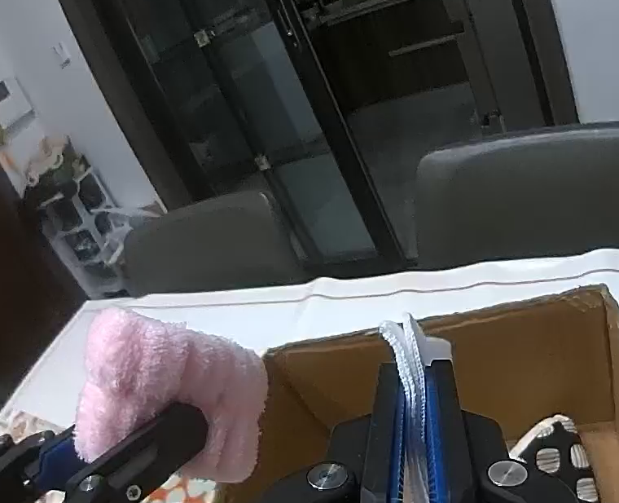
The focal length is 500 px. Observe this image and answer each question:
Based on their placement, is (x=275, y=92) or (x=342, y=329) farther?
(x=275, y=92)

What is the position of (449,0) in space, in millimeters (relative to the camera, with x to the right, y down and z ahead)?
(392, -754, 1325)

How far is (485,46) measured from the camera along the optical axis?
1329 mm

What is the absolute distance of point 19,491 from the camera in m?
0.155

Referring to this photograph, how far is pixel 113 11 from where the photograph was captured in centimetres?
162.4

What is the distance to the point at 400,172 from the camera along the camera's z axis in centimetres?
248.3

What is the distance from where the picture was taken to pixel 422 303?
54.5 cm

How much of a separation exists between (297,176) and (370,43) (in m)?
1.832

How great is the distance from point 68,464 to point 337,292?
0.499 meters

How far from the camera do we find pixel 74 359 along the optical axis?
2.757 feet

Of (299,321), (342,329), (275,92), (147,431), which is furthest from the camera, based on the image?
(275,92)

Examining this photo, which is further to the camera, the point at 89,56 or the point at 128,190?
the point at 128,190

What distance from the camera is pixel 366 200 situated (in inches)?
68.21

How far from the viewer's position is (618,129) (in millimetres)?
457

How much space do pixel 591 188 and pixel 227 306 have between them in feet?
1.693

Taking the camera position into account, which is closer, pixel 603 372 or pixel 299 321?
pixel 603 372

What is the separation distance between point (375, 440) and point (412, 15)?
10.879 feet

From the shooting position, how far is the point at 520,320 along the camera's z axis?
10.80 inches

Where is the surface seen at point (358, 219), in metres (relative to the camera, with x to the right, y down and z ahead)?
(0.181, -0.117, 1.848)

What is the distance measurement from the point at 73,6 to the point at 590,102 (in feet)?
5.795

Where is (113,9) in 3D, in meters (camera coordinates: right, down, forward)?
(-0.767, -0.871, 1.615)

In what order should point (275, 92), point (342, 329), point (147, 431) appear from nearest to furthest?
point (147, 431) → point (342, 329) → point (275, 92)

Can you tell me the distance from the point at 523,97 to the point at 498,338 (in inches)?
49.55
